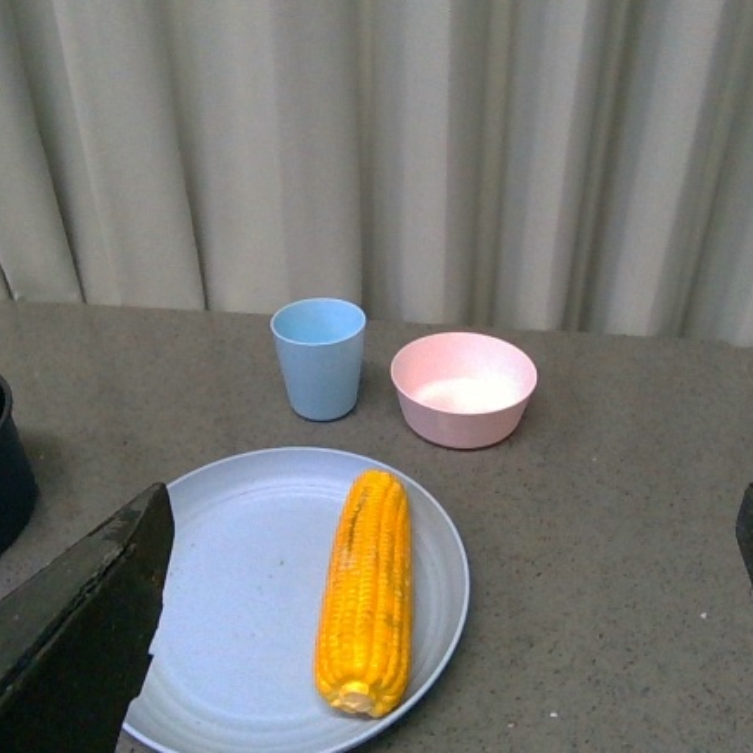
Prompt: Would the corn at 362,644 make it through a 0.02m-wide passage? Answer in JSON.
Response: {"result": false}

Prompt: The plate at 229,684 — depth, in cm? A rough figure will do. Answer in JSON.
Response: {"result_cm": 37}

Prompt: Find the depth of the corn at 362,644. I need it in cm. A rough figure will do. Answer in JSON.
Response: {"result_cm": 34}

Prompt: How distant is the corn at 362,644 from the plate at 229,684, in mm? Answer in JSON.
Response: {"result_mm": 83}

